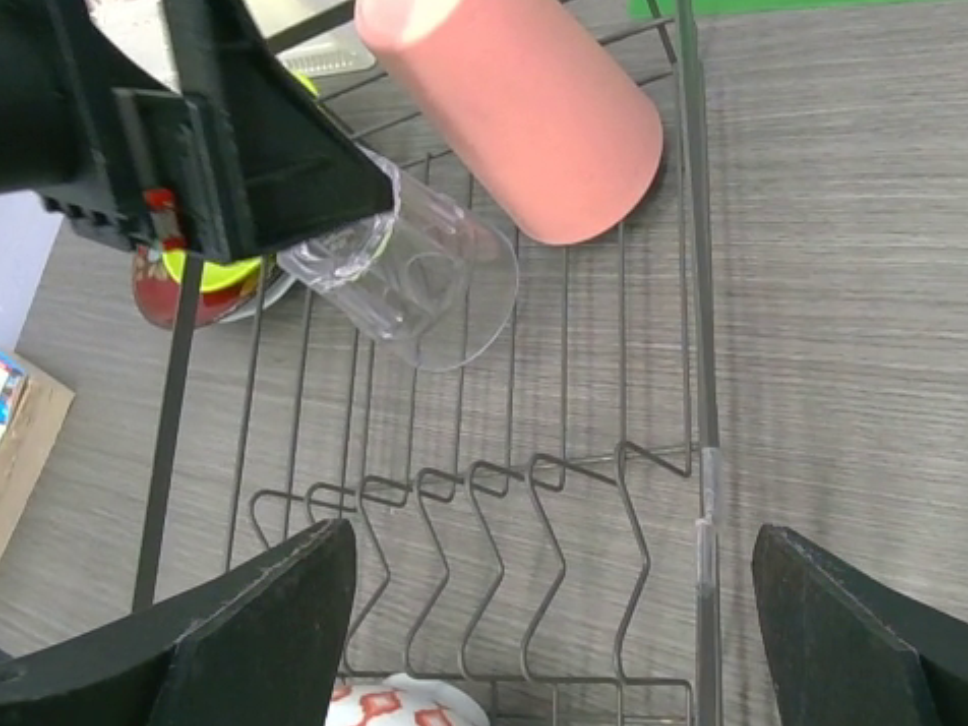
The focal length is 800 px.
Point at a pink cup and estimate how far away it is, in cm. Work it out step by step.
Pixel: (546, 118)
Edge pixels: (445, 136), (577, 21)
Size in pixels = √((577 − 445)² + (136 − 21)²) = 175 px
Real size ≈ 6.8 cm
Distance from the camera = focal length × real size ÷ size in pixels = 800 × 6.8 ÷ 175 = 31.1 cm
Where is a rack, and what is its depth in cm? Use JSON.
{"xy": [509, 541], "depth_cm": 38.7}
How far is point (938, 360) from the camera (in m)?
0.311
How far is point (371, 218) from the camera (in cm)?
33.3
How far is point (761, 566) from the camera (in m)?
0.147
